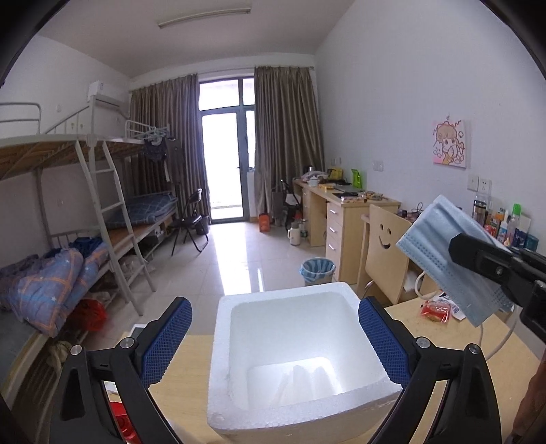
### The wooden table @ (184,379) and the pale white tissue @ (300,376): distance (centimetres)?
Roughly 19.9 centimetres.

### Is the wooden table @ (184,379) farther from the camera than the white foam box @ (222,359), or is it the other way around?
The wooden table is deeper.

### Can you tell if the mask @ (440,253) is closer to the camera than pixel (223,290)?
Yes.

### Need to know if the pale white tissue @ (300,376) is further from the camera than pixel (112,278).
No.

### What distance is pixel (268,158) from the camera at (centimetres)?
The depth is 320.0 centimetres.

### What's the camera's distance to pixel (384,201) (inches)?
61.0 inches from the camera.

